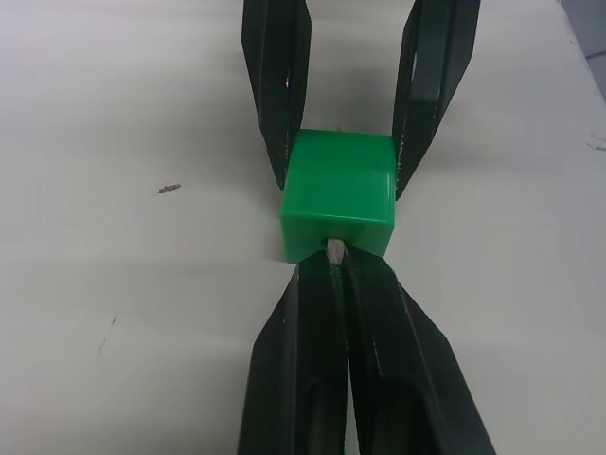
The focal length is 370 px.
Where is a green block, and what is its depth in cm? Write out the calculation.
Pixel: (339, 190)
Edge pixels: (284, 195), (393, 198)
Size in the image = sqrt((393 - 284)^2 + (198 - 195)^2) = 109 px
Real size ≈ 2.8 cm
Distance from the camera = focal length * real size / size in the image = 370 * 2.8 / 109 = 9.5 cm
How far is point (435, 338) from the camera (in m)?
0.065
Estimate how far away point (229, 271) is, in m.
0.108
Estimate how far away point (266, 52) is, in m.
0.096
